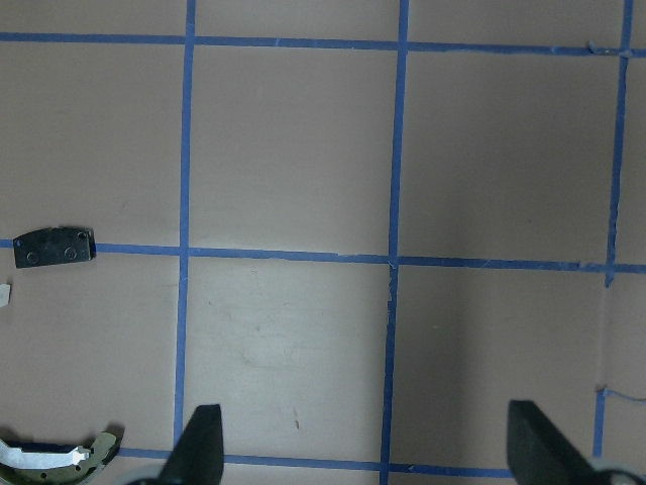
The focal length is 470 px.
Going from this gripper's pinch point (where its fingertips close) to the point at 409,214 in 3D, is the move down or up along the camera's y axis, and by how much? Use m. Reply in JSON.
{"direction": "up", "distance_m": 0.089}

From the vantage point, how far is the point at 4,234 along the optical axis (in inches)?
21.38

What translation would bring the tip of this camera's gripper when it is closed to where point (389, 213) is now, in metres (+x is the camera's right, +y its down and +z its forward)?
(0.058, -0.090, 0.369)

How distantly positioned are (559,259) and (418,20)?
1.019 ft

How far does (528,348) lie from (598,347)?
0.257 feet

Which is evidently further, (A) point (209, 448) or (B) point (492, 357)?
(B) point (492, 357)

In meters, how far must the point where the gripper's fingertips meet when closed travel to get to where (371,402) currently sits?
0.40

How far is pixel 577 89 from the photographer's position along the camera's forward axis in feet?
1.70

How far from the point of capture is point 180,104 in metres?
0.53

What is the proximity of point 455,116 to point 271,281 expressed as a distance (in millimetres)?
279

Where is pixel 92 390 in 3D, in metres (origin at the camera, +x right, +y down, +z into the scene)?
(-0.276, 0.174, 0.546)

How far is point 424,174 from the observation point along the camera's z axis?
0.53 m

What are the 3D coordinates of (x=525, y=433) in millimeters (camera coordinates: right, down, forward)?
(56, 54, 132)

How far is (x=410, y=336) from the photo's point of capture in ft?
1.75

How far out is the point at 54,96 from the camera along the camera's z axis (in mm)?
536

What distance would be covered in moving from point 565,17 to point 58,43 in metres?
0.57

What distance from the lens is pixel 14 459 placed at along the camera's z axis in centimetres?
51.9

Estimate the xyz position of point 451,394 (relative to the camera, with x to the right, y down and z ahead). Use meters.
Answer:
(0.142, 0.175, 0.534)

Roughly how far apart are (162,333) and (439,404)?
0.33 metres

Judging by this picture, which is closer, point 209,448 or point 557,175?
point 209,448

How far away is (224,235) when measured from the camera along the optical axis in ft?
1.76

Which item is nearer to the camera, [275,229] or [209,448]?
[209,448]

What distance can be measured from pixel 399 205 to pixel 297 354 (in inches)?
8.12

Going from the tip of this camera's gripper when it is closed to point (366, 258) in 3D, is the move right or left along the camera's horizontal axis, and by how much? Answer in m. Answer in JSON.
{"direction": "right", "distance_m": 0.033}

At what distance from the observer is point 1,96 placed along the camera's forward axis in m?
0.54
